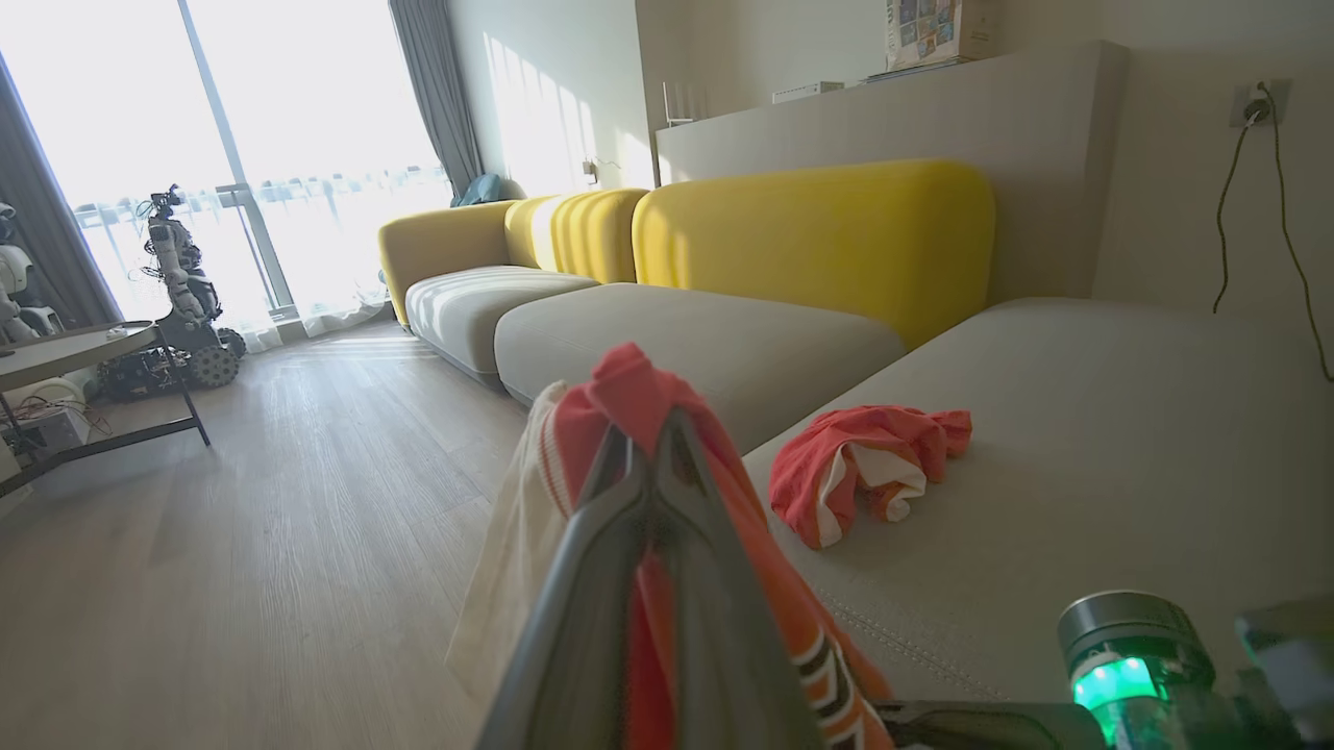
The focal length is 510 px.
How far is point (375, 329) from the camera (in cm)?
339.6
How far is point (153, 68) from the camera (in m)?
2.724
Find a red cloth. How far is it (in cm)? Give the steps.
Position in the image: (872, 449)
Edges: (851, 408), (893, 520)
Size in the image = sqrt((893 - 851)^2 + (520 - 408)^2) = 120 px
Real size ≈ 12.1 cm
Depth = focal length * real size / size in the image = 510 * 12.1 / 120 = 51.4 cm
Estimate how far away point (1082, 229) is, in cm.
110.0
